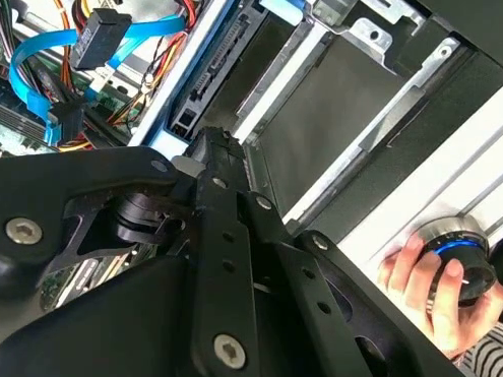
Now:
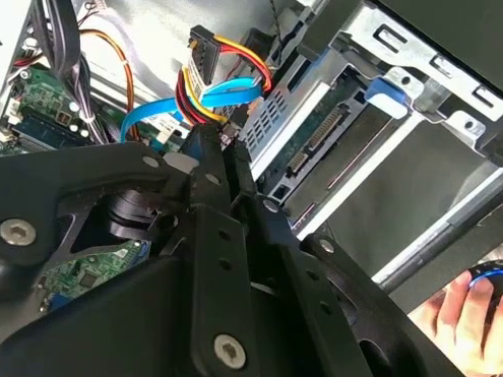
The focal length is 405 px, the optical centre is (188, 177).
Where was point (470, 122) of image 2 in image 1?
[375, 32]
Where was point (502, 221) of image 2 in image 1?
[411, 141]
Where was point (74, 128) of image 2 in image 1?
hidden
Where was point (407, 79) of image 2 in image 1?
out of view
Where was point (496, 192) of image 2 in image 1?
[405, 110]
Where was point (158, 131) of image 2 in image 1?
[91, 79]
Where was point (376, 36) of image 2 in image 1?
out of view
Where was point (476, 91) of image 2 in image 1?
out of view
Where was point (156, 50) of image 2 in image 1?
hidden
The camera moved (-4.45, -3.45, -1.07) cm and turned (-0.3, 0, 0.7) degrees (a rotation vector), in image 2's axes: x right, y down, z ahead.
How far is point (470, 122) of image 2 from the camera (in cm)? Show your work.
In image 1: (375, 32)
Lens distortion: too large to triangulate
Estimated depth ≈ 16.3 cm
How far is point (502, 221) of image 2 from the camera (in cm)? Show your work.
In image 1: (411, 141)
Lens distortion: too large to triangulate
Estimated depth ≈ 16.9 cm
